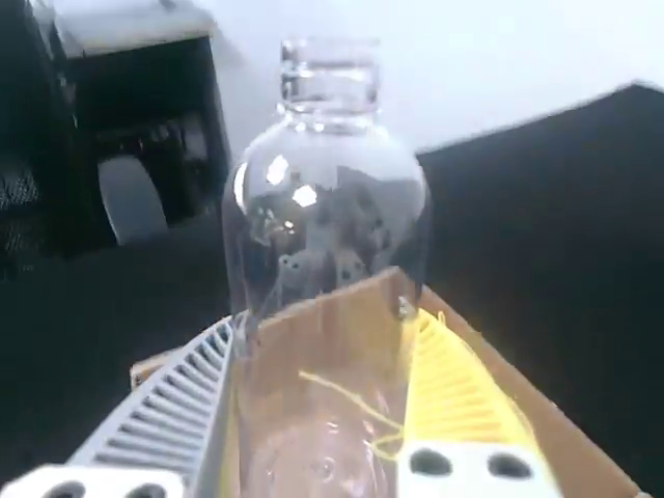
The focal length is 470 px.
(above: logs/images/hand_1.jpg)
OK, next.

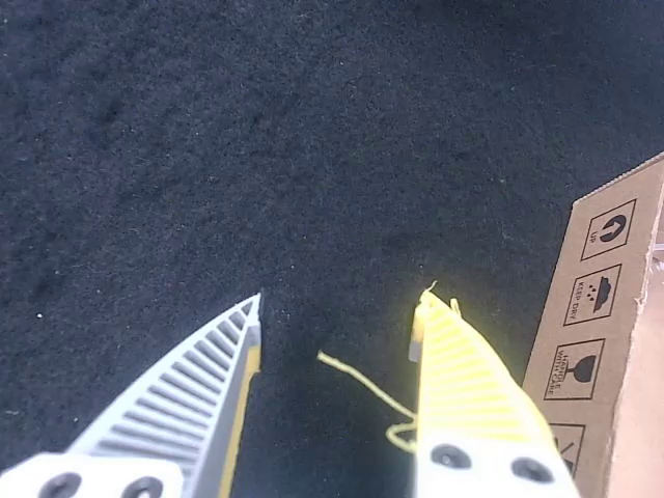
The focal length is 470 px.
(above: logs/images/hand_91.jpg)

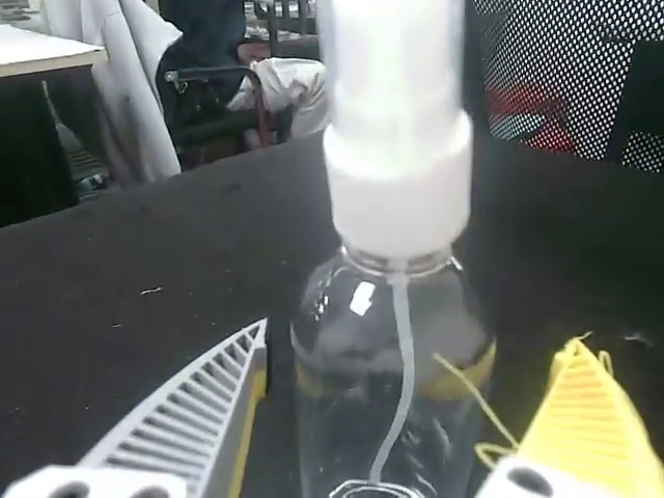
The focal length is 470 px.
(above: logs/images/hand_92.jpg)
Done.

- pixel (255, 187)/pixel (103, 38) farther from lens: pixel (103, 38)
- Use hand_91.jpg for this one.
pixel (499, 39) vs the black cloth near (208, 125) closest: the black cloth near (208, 125)
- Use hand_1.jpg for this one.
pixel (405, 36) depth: 38.1 inches
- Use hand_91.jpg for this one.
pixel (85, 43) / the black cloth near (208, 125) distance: 2.3 inches
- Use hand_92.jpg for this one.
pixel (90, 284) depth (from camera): 10.4 inches
